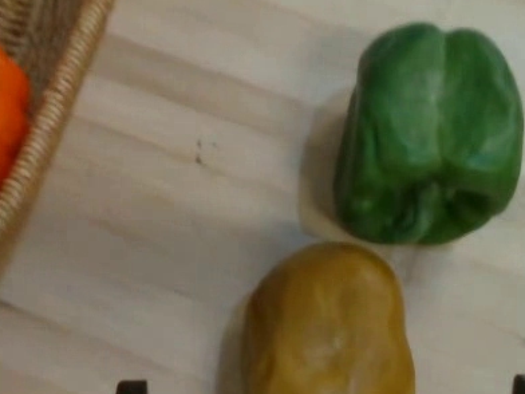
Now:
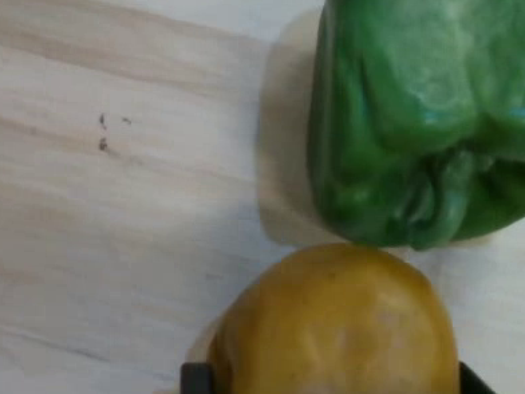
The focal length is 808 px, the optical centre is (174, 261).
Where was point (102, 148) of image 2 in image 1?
[197, 161]
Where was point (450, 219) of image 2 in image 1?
[422, 225]
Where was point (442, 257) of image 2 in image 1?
[418, 256]
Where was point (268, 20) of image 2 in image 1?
[316, 91]
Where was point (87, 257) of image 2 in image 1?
[182, 231]
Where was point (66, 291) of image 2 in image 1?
[166, 250]
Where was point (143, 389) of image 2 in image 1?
[212, 318]
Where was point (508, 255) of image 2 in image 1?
[460, 261]
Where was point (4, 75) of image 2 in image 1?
[137, 108]
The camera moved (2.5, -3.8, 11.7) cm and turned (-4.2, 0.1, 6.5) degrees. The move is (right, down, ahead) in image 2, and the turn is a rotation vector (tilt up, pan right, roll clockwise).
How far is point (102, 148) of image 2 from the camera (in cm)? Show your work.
Same point in image 1: (197, 161)
Lens distortion: small
With the camera's turn undone = (197, 161) rotated by (4.2, -0.1, -6.5) degrees = (181, 98)
Parallax in x = 181 - 102 = 79 px
Pixels from centre = 181 - 174 = 7 px
Depth = (focal length · move right - pixels from centre · move ahead) / parallax = (808 · 2.5 - 7 · 11.7) / 79 = (2020 - 81.9) / 79 = 1938.1 / 79 = 24.5 cm
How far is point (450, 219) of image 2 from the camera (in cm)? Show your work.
Same point in image 1: (422, 225)
Lens distortion: small
With the camera's turn undone = (422, 225) rotated by (4.2, -0.1, -6.5) degrees = (413, 137)
Parallax in y = 137 - 219 = -82 px
Pixels from centre = 137 - 261 = -124 px
Depth = (focal length · move down - pixels from centre · move ahead) / parallax = (808 · (-3.8) - (-124) · 11.7) / (-82) = (-3070.4 - (-1450.8)) / (-82) = -1619.6 / (-82) = 19.8 cm
